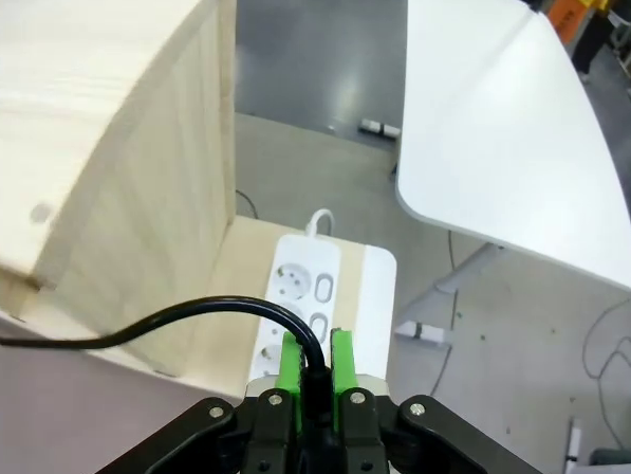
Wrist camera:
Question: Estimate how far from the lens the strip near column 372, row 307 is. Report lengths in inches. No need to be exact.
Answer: 16 in

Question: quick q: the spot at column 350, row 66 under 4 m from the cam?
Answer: yes

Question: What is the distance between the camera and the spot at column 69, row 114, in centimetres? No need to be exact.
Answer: 12 cm

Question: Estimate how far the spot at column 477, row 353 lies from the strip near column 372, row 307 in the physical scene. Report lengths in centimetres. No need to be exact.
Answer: 122 cm

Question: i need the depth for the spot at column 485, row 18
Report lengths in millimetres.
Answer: 979 mm

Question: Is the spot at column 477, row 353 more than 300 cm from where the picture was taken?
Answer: no

